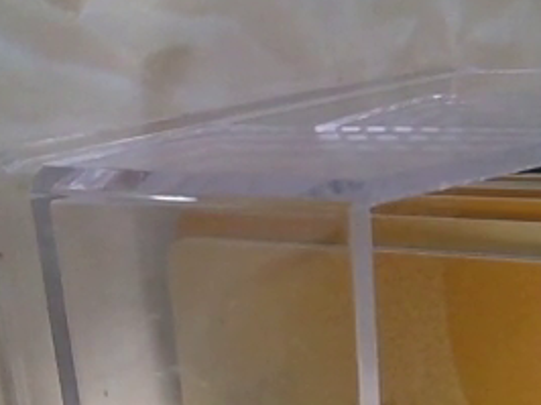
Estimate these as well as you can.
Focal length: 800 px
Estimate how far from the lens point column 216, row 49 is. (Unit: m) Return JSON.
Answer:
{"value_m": 0.117}
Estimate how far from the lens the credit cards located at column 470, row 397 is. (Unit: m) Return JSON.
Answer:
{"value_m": 0.093}
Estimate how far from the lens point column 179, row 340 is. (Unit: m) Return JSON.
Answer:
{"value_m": 0.116}
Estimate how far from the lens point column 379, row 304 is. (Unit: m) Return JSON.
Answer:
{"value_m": 0.095}
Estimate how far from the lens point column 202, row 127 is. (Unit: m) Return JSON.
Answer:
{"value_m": 0.116}
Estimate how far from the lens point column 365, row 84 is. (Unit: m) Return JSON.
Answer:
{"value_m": 0.138}
